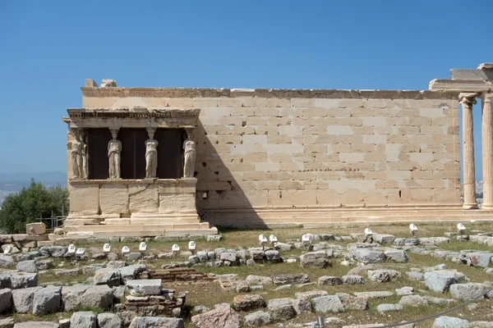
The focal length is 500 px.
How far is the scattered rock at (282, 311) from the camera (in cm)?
725.8
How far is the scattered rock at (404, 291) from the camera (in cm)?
827.3
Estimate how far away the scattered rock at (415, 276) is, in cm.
939.1
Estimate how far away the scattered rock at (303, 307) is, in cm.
739.8
